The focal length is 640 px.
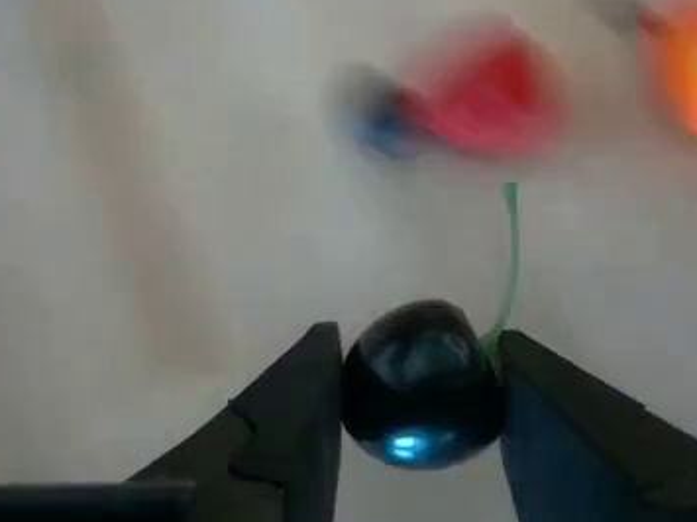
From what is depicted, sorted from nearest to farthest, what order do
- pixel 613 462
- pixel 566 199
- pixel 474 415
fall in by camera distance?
pixel 613 462
pixel 474 415
pixel 566 199

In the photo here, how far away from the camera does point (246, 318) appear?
0.144m

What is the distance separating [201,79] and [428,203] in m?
0.065

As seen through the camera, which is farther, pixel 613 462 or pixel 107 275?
pixel 107 275

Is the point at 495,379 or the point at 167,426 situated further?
the point at 167,426

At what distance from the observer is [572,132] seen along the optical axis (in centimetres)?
13.6

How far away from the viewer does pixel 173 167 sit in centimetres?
15.3

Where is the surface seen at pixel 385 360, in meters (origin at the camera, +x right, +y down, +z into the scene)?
(0.006, 0.015, 0.096)

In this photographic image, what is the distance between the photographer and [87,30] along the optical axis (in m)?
0.164

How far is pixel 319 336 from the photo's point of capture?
10.4 cm

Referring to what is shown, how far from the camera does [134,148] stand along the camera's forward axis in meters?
0.156

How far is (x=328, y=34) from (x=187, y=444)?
0.112 m

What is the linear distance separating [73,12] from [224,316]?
0.092m

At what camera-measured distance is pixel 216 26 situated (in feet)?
0.515

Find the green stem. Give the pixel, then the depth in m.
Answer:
(515,252), 0.135 m

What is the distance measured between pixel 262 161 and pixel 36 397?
7.7 cm

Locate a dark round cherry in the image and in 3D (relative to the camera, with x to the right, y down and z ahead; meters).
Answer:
[417,383], at (0.010, 0.018, 0.093)

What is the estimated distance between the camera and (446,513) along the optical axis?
13.0 cm

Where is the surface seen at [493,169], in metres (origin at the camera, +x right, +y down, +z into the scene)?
(0.032, -0.020, 0.138)
